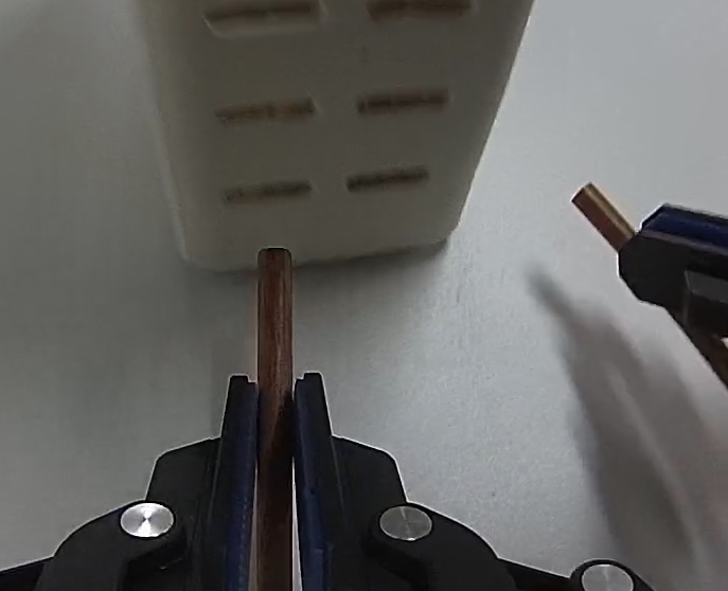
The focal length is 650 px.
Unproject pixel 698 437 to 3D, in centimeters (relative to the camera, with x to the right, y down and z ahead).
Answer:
(9.2, 4.0, 15.8)

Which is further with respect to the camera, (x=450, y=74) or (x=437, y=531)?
(x=450, y=74)

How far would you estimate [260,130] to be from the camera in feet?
0.393

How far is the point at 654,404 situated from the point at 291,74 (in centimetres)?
12.5

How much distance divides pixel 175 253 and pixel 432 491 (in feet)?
0.292

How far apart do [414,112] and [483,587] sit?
87mm

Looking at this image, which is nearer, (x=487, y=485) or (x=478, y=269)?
(x=487, y=485)

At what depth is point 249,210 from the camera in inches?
5.66

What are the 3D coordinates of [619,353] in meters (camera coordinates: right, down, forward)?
(0.070, 0.016, 0.168)

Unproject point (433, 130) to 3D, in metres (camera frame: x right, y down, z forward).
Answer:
(0.015, -0.033, 0.130)

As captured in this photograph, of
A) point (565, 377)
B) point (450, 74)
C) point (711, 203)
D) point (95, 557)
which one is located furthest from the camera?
point (711, 203)

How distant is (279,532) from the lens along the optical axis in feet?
0.382

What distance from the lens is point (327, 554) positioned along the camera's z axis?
3.22 inches

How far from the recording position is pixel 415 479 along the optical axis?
14.4 cm

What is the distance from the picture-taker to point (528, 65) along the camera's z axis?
22.2cm

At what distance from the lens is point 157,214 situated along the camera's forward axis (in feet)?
0.564

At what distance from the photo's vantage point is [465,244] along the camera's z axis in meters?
0.178

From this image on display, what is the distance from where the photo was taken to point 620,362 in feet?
0.546

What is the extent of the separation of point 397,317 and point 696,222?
7.8 centimetres

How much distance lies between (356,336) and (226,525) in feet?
0.266

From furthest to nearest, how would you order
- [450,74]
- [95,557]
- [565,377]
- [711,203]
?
[711,203] → [565,377] → [450,74] → [95,557]

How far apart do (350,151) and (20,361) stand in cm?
9.5

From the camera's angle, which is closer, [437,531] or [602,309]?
[437,531]
